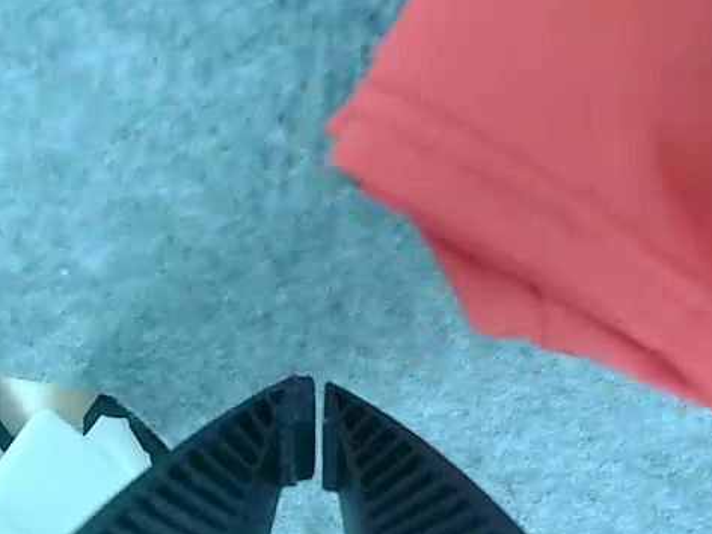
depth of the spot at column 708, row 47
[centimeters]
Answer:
14.2 cm.
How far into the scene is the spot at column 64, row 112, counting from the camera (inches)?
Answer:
8.0 in.
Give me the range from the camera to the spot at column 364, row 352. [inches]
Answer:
9.2 in.
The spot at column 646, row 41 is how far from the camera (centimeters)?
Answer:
13.9 cm.
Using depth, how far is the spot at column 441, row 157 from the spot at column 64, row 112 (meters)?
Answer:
0.128 m.
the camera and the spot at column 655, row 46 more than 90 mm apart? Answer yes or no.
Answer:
Yes.
